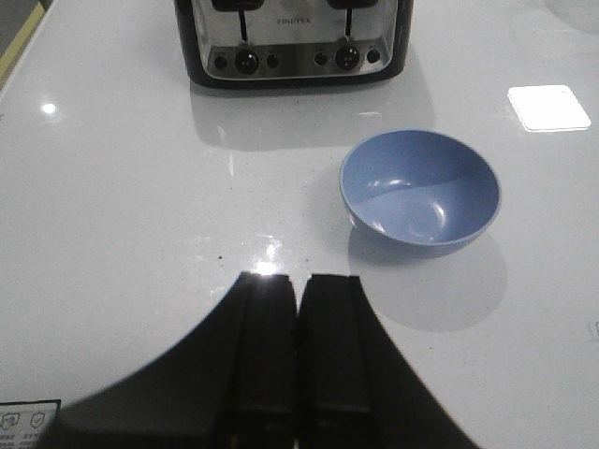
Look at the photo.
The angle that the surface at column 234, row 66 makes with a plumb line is 21 degrees.
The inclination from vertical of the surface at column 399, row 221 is 89 degrees.
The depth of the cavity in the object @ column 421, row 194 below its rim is 5 cm.
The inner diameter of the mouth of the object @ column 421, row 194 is 13 cm.
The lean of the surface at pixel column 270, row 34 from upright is 2 degrees.
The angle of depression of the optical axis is 53 degrees.
